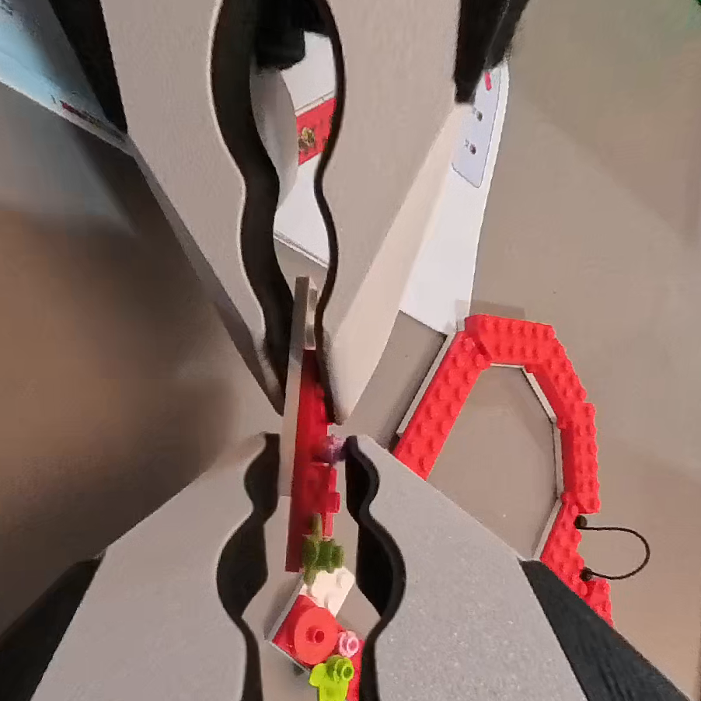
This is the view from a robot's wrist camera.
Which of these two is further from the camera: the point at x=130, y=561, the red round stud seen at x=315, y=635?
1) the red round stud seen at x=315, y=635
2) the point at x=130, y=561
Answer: 1
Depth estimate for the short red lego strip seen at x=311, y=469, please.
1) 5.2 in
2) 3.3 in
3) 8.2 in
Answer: 1
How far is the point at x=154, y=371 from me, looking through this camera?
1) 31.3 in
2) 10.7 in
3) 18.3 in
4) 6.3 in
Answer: 4
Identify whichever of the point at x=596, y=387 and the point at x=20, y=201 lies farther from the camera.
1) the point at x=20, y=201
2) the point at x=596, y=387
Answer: 2
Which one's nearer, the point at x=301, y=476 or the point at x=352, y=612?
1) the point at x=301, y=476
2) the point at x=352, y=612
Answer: 1
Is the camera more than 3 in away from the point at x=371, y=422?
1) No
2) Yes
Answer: 2
